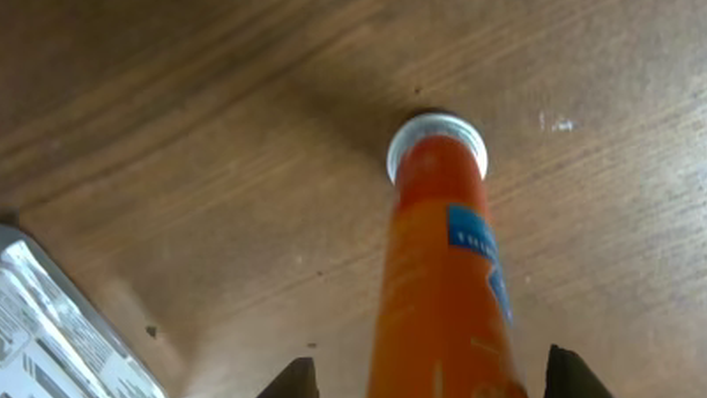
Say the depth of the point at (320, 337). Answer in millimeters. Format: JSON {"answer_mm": 240}
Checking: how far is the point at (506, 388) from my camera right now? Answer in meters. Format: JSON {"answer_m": 0.084}
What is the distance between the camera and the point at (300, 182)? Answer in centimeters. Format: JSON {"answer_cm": 21.1}
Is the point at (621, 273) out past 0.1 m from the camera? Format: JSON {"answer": true}
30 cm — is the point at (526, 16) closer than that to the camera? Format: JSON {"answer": true}
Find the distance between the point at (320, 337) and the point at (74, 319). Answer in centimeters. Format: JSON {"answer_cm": 9.2}
